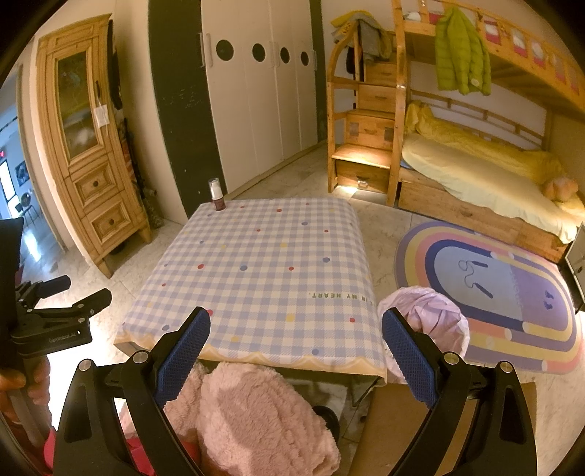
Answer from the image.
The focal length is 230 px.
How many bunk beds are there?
There is one bunk bed.
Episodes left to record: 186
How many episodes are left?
186 episodes
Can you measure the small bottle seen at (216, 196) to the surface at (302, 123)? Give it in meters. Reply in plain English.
I'd say 1.91 m.
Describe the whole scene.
A table with a checked cloth stands in the middle of a room, with a small container near its far edge. Behind it are tall cabinets and a wooden bunk bed with yellow bedding, and a colourful rug lies on the right. Black gripper fingers reach in from the bottom, and part of another black device held by a hand is on the left.
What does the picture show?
A gripper's view of a bedroom with a cloth-covered table, a wooden bunk bed, cabinets and a rainbow-patterned rug.
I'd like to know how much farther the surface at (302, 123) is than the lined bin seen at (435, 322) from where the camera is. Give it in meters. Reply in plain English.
1.56 m behind.
